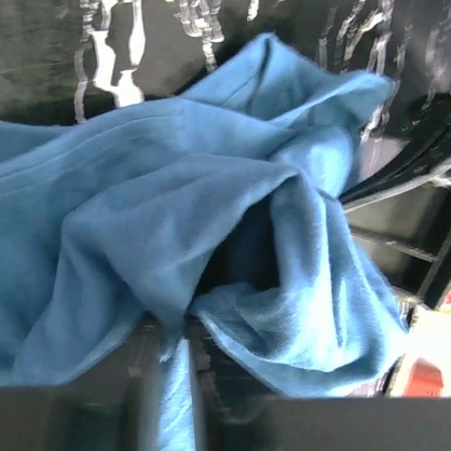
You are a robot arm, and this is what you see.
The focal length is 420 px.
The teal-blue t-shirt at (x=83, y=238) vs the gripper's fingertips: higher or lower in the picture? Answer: higher
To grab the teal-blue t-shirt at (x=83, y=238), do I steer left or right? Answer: left
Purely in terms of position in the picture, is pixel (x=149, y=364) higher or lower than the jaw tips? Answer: lower
